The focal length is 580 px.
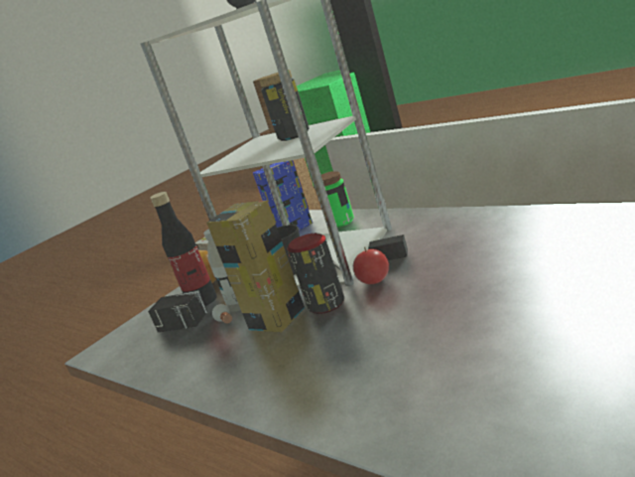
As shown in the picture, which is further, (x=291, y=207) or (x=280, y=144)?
(x=291, y=207)

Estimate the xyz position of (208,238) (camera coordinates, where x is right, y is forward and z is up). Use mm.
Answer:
(-193, 1032, -1)

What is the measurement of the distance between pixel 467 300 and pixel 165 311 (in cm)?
54.1

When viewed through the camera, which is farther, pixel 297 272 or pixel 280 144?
pixel 280 144

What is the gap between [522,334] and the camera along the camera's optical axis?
0.752 meters

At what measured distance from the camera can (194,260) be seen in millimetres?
1110

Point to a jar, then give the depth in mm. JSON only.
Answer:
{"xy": [280, 106], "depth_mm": 1073}

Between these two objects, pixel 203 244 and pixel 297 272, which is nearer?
pixel 297 272

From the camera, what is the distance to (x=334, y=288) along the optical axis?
954 mm

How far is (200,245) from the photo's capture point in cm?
125.8

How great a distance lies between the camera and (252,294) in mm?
941

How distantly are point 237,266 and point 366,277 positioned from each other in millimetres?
218

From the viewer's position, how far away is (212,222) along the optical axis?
35.85 inches

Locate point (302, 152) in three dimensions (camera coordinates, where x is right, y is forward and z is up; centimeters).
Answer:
(-2.6, 97.0, 14.3)

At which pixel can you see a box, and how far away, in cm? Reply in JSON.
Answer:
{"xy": [286, 193], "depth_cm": 134.4}

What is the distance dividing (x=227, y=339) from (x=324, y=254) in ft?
0.731

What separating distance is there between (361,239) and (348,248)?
1.58 inches

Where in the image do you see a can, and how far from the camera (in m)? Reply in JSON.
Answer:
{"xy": [316, 272], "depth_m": 0.932}

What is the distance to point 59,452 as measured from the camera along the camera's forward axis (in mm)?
2059

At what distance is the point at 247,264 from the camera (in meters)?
0.914
